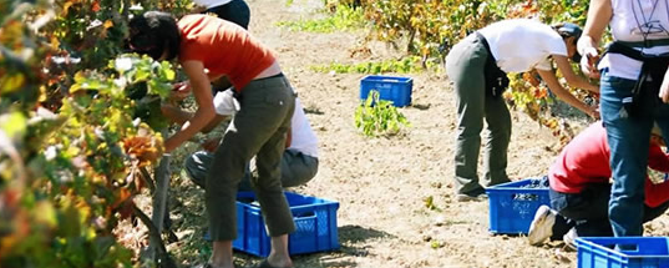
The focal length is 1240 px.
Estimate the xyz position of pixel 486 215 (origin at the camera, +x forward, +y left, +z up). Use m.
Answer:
(6.97, -0.86, -0.46)

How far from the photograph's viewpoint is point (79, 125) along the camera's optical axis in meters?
3.77

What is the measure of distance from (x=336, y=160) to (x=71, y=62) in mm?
4415

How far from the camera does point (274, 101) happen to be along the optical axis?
540 cm

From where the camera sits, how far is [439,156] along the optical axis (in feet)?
29.3

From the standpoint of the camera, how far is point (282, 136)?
223 inches

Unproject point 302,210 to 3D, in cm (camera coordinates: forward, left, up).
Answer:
(604, 16, -37)

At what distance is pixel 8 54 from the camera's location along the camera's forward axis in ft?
7.18

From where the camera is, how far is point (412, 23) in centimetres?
1267

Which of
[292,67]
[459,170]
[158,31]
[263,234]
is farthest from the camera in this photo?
[292,67]

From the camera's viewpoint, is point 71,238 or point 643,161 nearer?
point 71,238

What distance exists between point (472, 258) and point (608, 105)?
1.24 metres

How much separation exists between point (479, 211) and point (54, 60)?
10.7ft

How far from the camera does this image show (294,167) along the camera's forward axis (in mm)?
6225

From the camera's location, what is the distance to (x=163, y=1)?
23.6ft

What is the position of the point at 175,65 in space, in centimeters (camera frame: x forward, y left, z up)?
(642, 82, 35)

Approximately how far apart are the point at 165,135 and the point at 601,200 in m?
2.44

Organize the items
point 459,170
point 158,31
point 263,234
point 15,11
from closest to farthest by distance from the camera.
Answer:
point 15,11 → point 158,31 → point 263,234 → point 459,170

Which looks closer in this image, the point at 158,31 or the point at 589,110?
the point at 158,31

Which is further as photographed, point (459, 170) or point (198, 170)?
point (459, 170)

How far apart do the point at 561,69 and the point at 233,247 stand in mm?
2042

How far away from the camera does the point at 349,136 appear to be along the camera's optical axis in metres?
9.85

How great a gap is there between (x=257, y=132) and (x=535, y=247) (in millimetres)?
1612
